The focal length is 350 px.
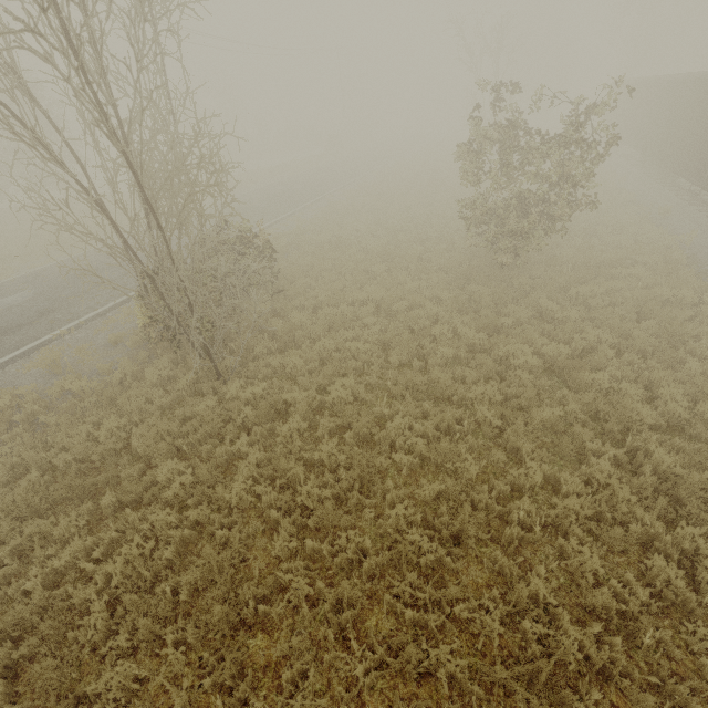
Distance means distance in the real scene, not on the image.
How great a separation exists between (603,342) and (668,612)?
627 centimetres

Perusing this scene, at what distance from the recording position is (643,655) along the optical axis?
4.26 m

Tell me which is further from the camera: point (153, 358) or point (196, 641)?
point (153, 358)

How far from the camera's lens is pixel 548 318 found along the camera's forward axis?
1047 cm

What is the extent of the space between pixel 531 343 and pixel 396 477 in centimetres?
543

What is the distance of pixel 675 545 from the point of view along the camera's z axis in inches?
200

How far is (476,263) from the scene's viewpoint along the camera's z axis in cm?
1318

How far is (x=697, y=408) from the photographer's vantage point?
6703 millimetres

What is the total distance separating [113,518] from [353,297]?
28.0 feet

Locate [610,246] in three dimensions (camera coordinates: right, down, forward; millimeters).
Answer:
(10445, -4399, 14438)

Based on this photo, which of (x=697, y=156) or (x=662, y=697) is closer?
(x=662, y=697)

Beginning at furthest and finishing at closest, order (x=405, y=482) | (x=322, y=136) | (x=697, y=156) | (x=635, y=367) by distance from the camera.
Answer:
(x=322, y=136)
(x=697, y=156)
(x=635, y=367)
(x=405, y=482)

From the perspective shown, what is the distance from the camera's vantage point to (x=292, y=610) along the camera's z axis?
4.93 m

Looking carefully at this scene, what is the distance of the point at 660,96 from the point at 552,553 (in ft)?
91.0

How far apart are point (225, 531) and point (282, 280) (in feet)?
30.4

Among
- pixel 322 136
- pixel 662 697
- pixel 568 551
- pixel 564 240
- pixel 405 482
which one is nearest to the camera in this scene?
pixel 662 697

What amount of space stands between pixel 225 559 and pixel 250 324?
660 cm

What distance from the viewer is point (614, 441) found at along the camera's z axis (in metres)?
6.70

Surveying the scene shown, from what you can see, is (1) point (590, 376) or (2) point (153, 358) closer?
(1) point (590, 376)

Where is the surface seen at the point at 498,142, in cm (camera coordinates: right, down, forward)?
(491, -720, 1204)

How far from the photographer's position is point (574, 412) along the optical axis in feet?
24.6

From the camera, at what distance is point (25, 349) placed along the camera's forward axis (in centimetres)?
1059
